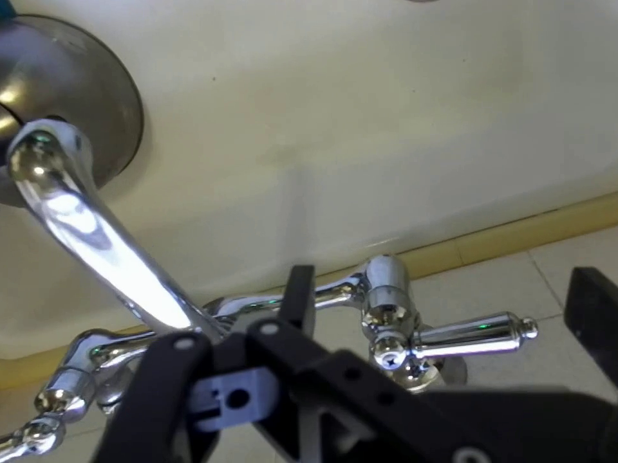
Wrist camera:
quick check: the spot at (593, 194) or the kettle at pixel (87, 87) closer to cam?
spot at (593, 194)

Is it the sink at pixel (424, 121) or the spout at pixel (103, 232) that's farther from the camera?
sink

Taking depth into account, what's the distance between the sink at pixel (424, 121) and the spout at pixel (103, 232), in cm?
41.5

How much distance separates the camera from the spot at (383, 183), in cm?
51.7

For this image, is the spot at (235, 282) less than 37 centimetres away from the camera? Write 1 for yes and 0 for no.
0

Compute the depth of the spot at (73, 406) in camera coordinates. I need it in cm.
29.5

